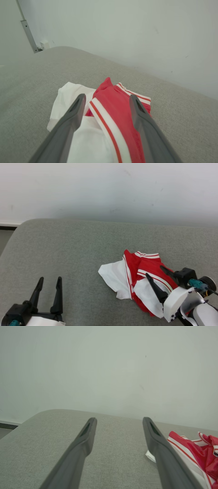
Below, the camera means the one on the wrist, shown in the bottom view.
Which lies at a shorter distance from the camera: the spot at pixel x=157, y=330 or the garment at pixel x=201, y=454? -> The garment at pixel x=201, y=454.
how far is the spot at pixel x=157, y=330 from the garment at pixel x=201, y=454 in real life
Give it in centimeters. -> Around 55.0 cm.
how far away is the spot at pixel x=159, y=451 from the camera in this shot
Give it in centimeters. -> 7.0 cm, roughly.
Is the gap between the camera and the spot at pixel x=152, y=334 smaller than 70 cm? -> Yes
